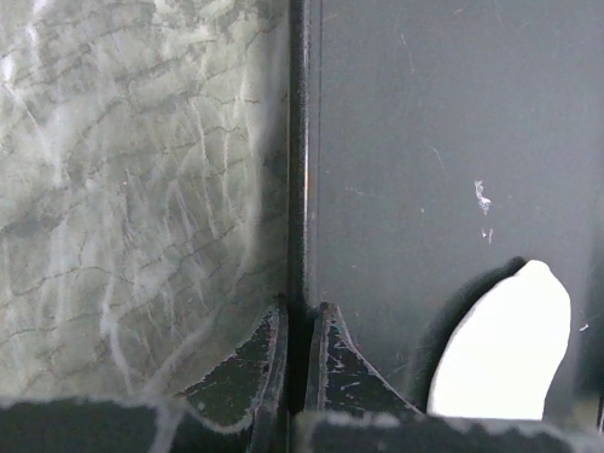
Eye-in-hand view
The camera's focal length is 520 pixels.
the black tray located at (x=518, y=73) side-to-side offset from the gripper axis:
right 0.076 m
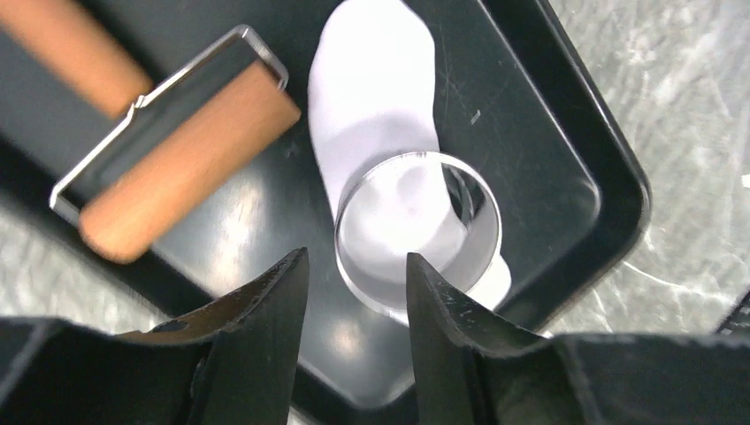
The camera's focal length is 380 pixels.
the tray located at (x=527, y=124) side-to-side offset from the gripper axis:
right 0.092 m
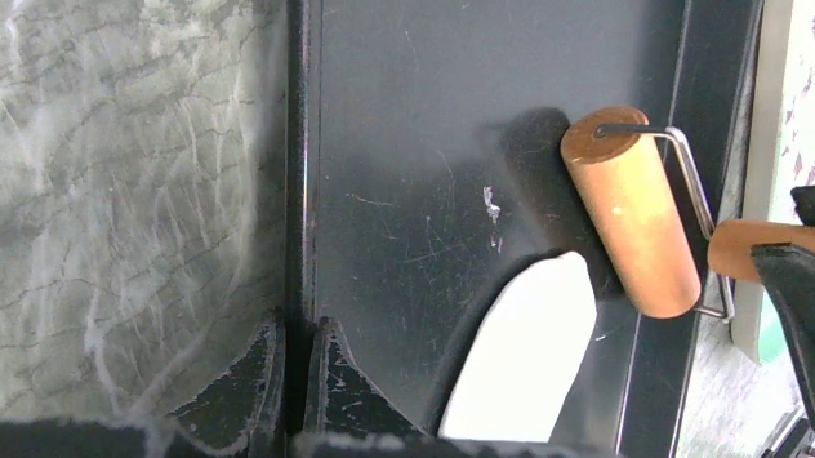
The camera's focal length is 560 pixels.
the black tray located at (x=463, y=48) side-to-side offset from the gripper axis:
right 0.047 m
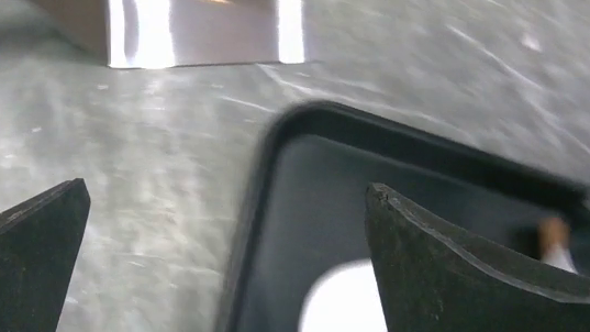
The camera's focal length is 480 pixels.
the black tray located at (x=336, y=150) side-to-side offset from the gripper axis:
right 0.065 m
